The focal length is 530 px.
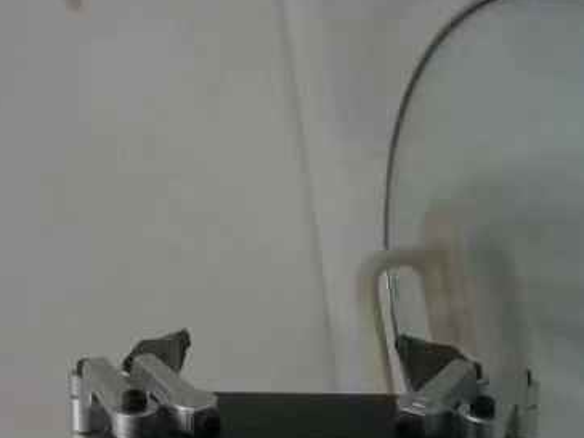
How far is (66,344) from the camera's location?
54.8cm

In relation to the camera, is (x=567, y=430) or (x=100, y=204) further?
(x=100, y=204)

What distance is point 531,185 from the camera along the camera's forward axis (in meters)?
0.237

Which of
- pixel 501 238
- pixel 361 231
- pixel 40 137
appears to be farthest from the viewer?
pixel 40 137

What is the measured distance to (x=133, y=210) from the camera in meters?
0.570

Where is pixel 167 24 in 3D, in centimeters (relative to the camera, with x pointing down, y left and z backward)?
(-21.8, 14.0, -58.6)

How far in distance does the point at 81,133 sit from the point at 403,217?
375 mm

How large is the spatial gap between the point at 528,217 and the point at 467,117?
63 millimetres

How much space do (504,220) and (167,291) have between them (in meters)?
0.399

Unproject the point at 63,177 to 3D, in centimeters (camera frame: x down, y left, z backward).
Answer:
(-4.5, 24.7, -55.8)

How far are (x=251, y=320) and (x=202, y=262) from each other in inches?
3.27

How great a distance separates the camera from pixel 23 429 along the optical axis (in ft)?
1.754

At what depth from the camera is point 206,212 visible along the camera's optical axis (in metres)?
0.584

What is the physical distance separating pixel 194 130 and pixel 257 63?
0.351 feet

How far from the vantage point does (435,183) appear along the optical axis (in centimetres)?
31.7

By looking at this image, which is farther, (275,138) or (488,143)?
(275,138)

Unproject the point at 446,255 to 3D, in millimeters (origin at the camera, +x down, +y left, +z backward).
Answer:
(22, -90, -313)

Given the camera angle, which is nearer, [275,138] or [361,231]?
[361,231]

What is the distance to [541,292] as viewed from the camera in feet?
0.793

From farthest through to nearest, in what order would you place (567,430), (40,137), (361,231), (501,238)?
(40,137) > (361,231) > (501,238) > (567,430)

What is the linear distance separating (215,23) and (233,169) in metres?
0.168

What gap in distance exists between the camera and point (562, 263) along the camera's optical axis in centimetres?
22.5

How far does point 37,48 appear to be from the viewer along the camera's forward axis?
0.560 metres
